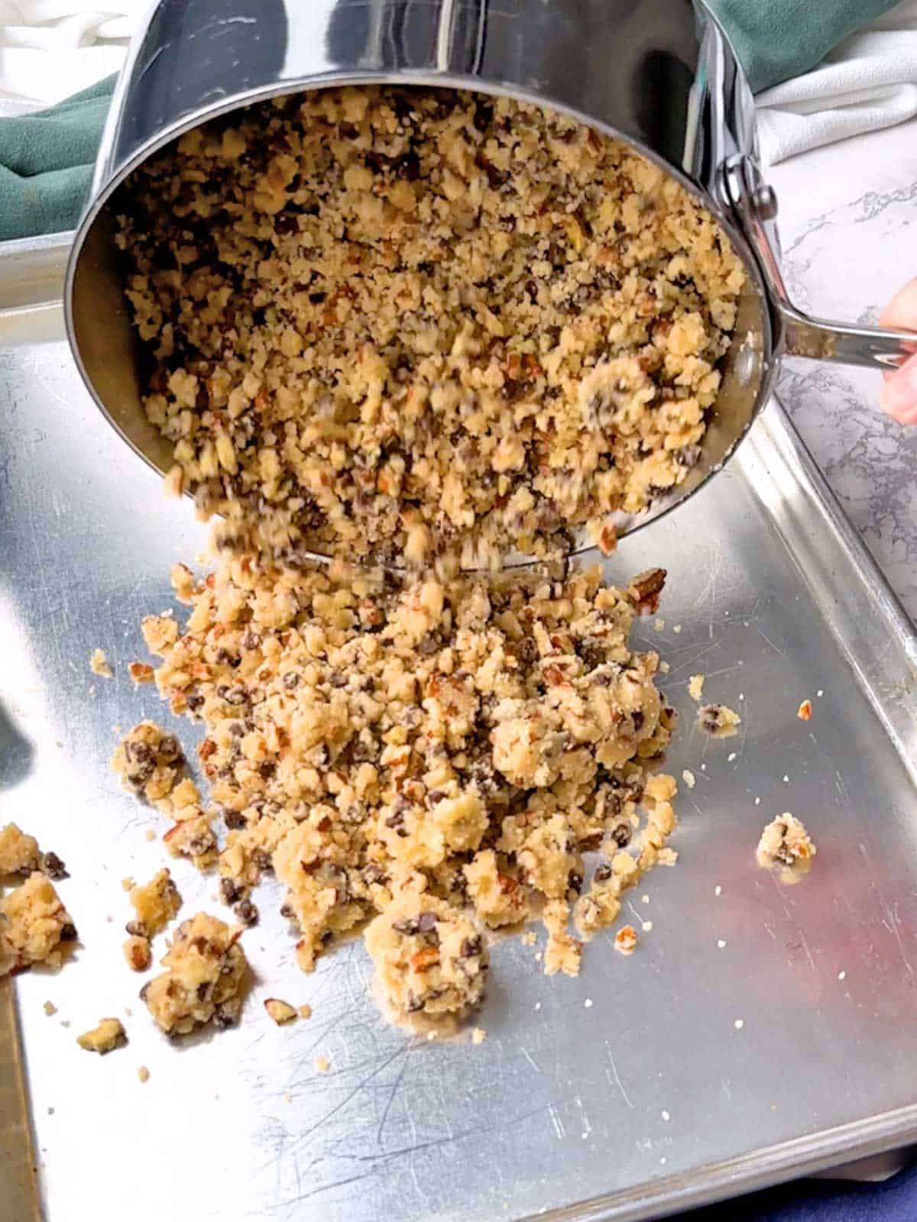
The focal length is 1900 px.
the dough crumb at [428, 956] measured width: 34 millimetres.
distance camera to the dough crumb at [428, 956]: 494 millimetres.
